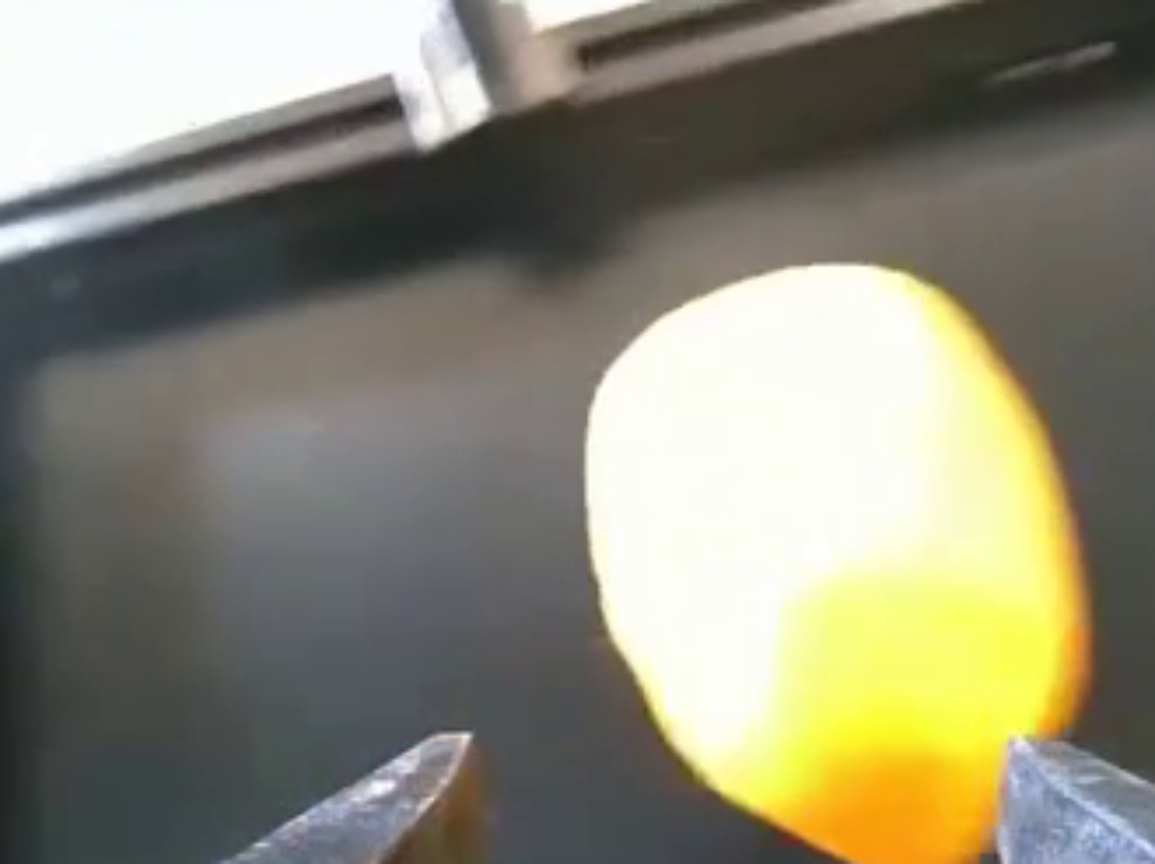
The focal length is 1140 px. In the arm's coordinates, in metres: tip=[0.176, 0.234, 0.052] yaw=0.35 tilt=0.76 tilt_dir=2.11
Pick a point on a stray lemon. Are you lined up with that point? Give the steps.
Stray lemon: at (845, 561)
Where the gripper would land if lowered straight down: (758, 799)
Error right in the picture ≈ 0.010 m
Error up in the picture ≈ 0.022 m
Picture right, in the arm's axes = (cos(yaw), sin(yaw)) = (cos(0.35), sin(0.35)) = (0.939, 0.343)
Picture up, in the arm's axes = (-sin(yaw), cos(yaw)) = (-0.343, 0.939)
Move = error right × picture right + error up × picture up = 0.010 × (0.939, 0.343) + 0.022 × (-0.343, 0.939) = (0.002, 0.024) m
Goal = tip + move = (0.176, 0.234) + (0.002, 0.024) = (0.178, 0.258) m
Length of the move = √(0.002² + 0.024²) = 0.024 m
Lined up (within 0.02 m)? 0.024 ≥ 0.02, so no
